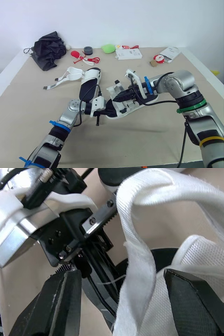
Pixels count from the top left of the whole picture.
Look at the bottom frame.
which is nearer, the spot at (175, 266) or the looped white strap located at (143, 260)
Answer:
looped white strap located at (143, 260)
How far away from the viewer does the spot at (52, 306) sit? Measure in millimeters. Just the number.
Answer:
63
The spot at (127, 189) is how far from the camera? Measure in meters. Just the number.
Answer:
0.082
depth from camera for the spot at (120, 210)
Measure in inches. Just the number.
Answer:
3.4
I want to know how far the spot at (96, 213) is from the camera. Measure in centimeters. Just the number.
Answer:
14.4
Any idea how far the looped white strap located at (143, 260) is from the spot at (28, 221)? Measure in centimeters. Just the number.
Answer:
7.1
